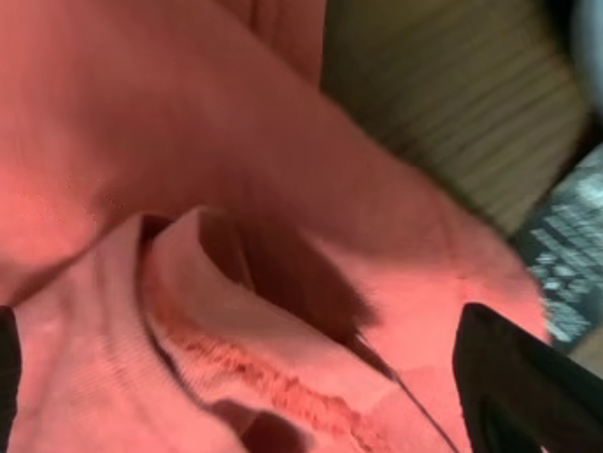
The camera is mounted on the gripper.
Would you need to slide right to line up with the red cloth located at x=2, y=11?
no
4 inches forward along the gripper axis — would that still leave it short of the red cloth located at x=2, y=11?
no
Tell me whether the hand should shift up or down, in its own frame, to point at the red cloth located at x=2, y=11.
up
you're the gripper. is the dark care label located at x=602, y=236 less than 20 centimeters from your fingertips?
yes
